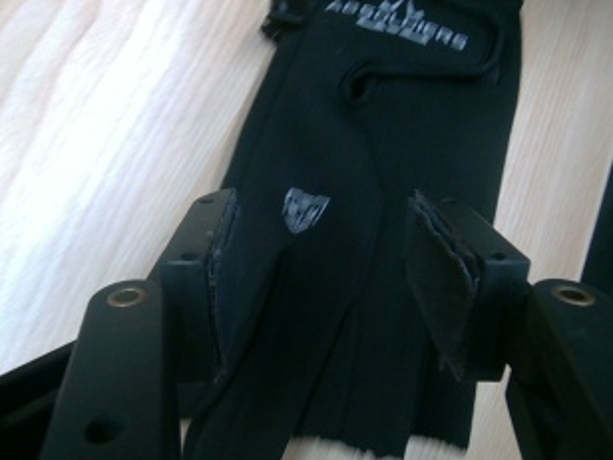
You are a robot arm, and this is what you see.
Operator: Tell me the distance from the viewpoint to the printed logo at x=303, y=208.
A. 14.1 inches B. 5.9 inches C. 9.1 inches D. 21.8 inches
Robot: B.
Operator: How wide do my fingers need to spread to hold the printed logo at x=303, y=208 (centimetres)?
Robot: 1.2 centimetres
